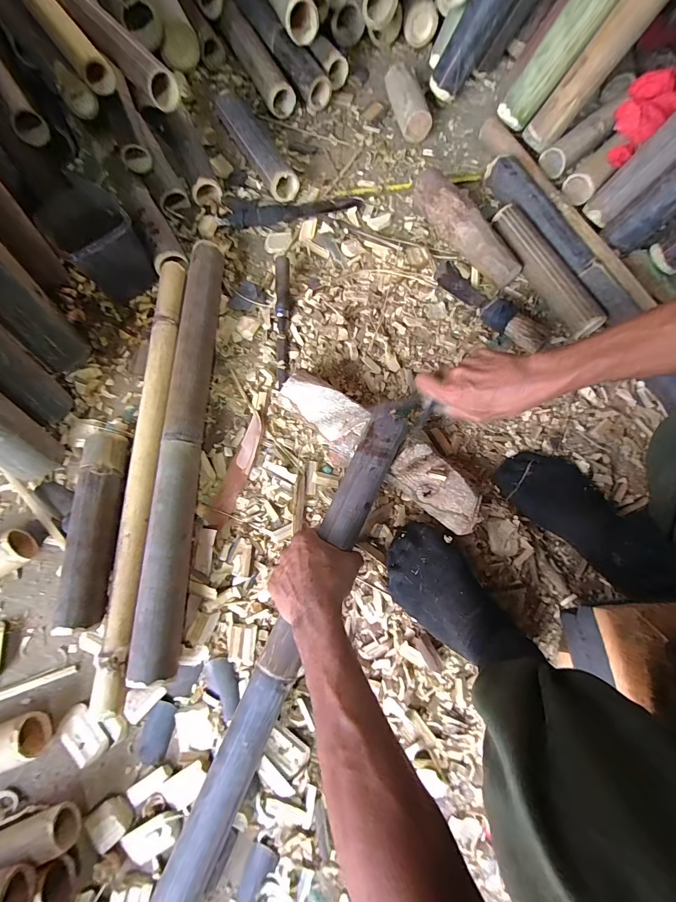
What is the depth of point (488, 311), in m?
0.600
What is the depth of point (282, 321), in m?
0.604
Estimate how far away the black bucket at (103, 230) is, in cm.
59.4
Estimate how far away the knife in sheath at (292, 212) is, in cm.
68.4
